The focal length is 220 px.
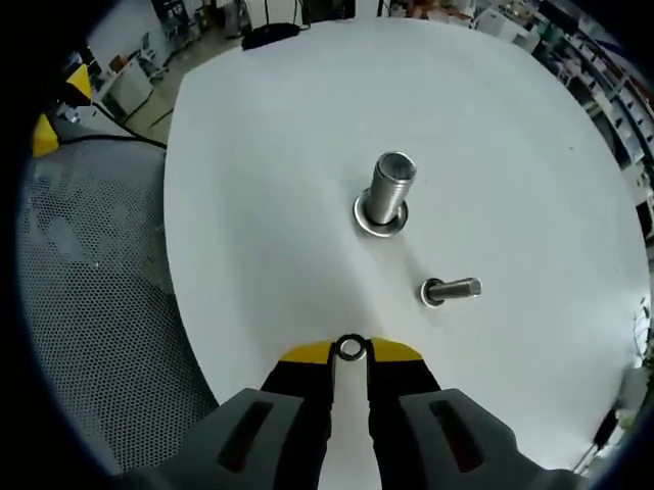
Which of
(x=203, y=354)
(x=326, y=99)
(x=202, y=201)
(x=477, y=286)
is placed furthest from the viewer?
(x=326, y=99)

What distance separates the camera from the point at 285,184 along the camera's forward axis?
163 mm

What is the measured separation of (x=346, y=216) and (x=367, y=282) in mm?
49

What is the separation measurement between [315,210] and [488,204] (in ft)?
0.493

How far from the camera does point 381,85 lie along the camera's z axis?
197 millimetres

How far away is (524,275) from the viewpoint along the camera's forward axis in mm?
144

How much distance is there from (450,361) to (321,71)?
13.02 inches

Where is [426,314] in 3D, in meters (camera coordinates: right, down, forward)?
(0.058, 0.049, 0.138)

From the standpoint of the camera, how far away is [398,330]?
13.6 cm

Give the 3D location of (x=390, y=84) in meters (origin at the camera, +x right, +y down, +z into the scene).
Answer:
(0.055, -0.189, 0.198)

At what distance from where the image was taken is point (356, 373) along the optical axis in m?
0.129

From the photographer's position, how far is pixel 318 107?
18.6 cm

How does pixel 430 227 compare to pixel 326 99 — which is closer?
pixel 430 227

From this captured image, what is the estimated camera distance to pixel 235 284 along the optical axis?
0.144 metres

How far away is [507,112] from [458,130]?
0.134 metres

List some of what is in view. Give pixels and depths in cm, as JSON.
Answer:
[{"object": "smaller upright threaded steel stud", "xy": [451, 291], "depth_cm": 10.9}, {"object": "small dark metal washer", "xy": [349, 348], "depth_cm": 12.5}, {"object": "white table", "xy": [267, 185], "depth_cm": 16.3}]

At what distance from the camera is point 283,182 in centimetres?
16.4

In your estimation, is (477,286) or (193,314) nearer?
(477,286)
